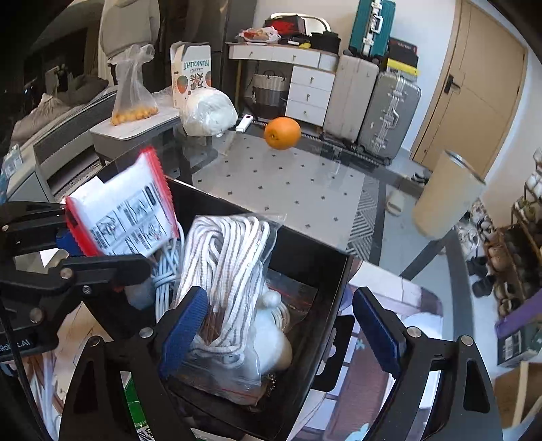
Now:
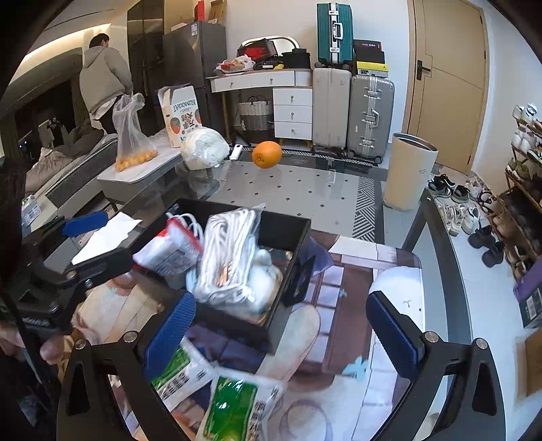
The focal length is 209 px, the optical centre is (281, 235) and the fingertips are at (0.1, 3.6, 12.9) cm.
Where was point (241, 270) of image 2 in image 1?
[240, 325]
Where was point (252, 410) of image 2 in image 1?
out of view
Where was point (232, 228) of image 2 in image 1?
[231, 248]
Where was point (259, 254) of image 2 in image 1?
[268, 297]
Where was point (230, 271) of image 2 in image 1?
[224, 324]
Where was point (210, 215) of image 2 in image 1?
[197, 215]
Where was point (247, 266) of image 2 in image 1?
[249, 316]
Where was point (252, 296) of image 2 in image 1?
[252, 364]
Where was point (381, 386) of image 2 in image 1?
out of view
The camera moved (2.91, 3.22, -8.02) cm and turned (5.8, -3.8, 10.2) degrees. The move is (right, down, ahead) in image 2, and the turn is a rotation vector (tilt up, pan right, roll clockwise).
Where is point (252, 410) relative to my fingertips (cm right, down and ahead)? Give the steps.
Match in image 1: out of view, so can't triangulate
Depth by eye ≈ 13.1 cm
Right of the camera ≈ -2.5 cm
Down from the camera ≈ 15.1 cm
Offset = (right, down, depth) - fingertips = (-2.5, 15.1, 13.1) - (0.1, 3.6, 12.9) = (-2.6, 11.5, 0.2) cm
If I closed now, would that point be between the fingertips? no
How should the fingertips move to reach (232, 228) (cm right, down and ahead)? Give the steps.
Match in image 1: (231, 248)
Lens distortion: small
With the camera's turn undone = (231, 248) rotated by (-5.8, 3.8, -10.2) degrees = (250, 277)
Shift in y = 277 - 228 = 49 px
Pixels from centre = 277 - 235 = 42 px
Depth = (focal length × move down - pixels from centre × move ahead) / shift = (209 × 3.22 - 42 × (-8.02)) / 49 = (672.98 - (-336.84)) / 49 = 1009.82 / 49 = 20.6 cm
Right of the camera = (x - centre x) × depth / focal length = (232 - 281) × 20.6 / 209 = -4.8 cm
Down from the camera = (y - centre y) × depth / focal length = (228 - 235) × 20.6 / 209 = -0.7 cm
Offset = (right, down, depth) - fingertips = (-4.8, -0.7, 20.6) - (0.1, 3.6, 12.9) = (-4.9, -4.3, 7.7) cm
If I closed now, would that point be between the fingertips? no
